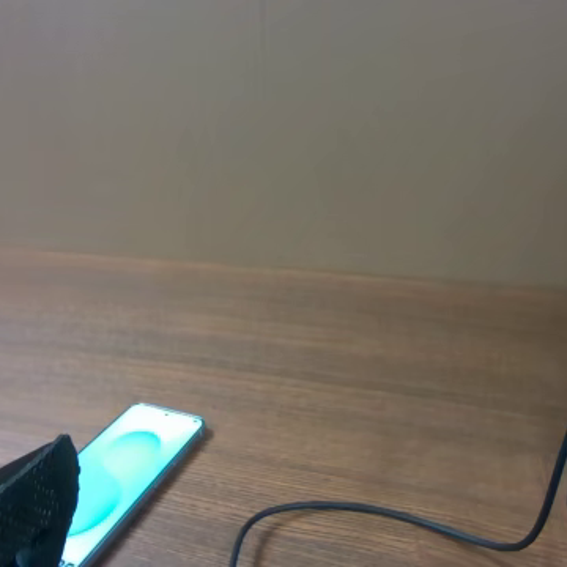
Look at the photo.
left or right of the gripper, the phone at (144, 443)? Left!
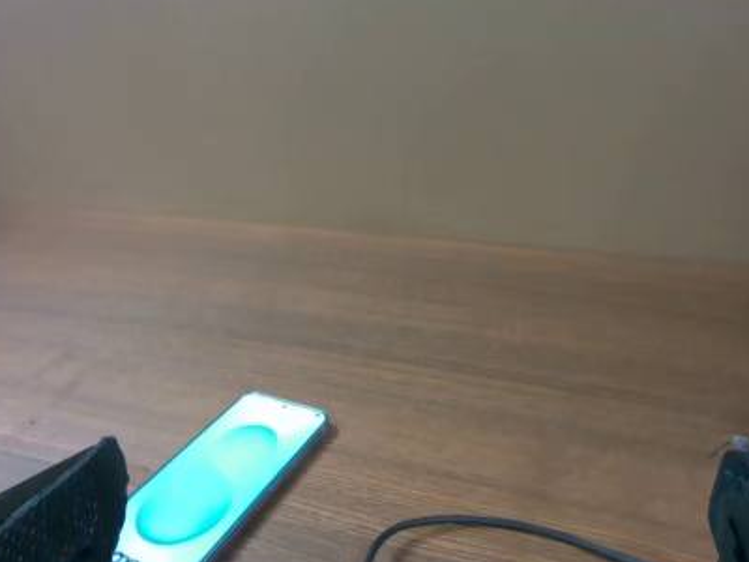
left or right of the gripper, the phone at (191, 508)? Left!
